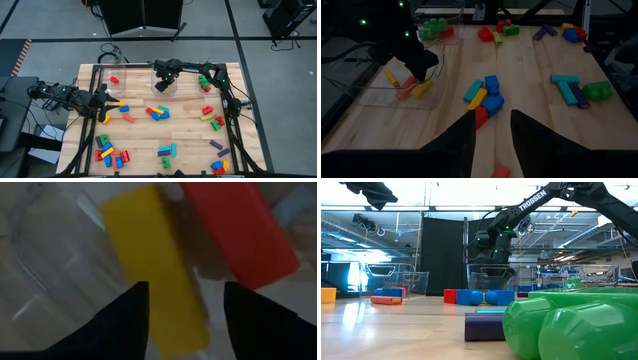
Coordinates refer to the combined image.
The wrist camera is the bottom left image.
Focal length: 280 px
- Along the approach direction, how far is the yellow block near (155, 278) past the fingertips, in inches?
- The yellow block near (155, 278) is 0.3 inches ahead.
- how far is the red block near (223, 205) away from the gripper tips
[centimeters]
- My estimate: 3.6 centimeters.
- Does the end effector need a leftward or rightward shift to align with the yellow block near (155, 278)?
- That's left.
